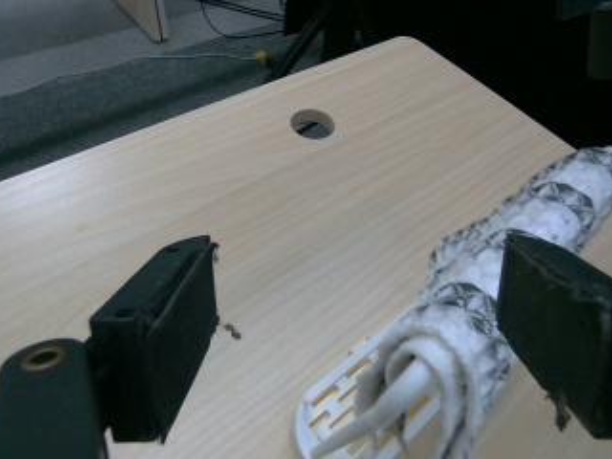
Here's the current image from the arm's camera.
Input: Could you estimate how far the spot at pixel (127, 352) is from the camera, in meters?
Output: That's 0.066 meters.
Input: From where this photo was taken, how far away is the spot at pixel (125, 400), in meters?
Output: It's 0.068 meters away.
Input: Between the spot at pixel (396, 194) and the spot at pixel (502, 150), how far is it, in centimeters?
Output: Around 15.5 centimeters.
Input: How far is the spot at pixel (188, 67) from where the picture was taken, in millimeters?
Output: 1507 millimeters from the camera.
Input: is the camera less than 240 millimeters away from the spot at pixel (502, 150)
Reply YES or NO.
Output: NO
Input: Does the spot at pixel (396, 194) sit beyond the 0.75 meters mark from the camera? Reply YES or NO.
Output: NO
